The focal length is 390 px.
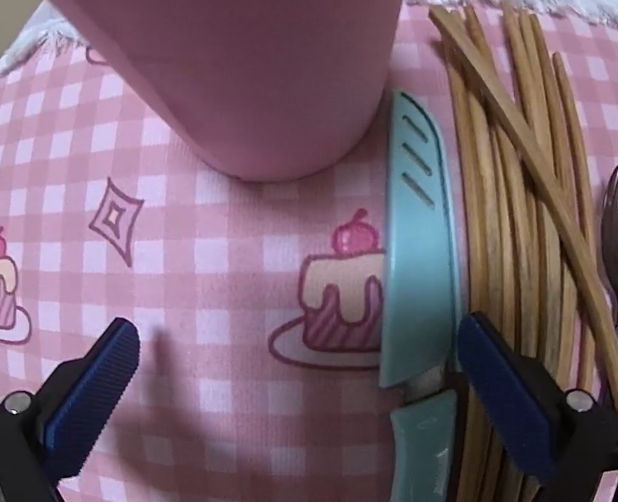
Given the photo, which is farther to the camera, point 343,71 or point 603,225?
point 603,225

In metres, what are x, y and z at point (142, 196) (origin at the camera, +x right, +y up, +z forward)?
(-0.061, 0.019, 0.132)

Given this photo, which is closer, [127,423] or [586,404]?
[586,404]

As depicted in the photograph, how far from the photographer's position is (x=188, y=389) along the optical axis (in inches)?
4.92

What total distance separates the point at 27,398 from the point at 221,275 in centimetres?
7.5

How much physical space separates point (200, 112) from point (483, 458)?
140 millimetres

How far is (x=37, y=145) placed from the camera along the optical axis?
0.454ft

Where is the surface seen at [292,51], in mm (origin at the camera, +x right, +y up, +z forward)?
(-3, 34, 60)

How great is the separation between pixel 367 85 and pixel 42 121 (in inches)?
5.77

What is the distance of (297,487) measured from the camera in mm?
119

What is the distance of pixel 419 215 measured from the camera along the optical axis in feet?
0.40

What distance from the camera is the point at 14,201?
13.7 cm

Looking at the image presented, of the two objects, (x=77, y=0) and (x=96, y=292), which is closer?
(x=77, y=0)

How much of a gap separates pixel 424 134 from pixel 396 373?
3.11 inches

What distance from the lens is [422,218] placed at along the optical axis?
0.395 feet

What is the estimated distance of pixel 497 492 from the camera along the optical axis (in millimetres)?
113

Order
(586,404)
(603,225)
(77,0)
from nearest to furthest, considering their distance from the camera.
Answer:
(77,0) < (586,404) < (603,225)

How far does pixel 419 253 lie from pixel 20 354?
16.6 cm

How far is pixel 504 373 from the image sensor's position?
8.6cm

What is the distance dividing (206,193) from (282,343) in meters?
0.06

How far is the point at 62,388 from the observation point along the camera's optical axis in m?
0.07

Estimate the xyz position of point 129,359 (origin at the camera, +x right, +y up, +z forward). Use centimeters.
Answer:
(-5.4, -3.4, 10.6)

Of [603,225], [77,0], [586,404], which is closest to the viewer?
[77,0]
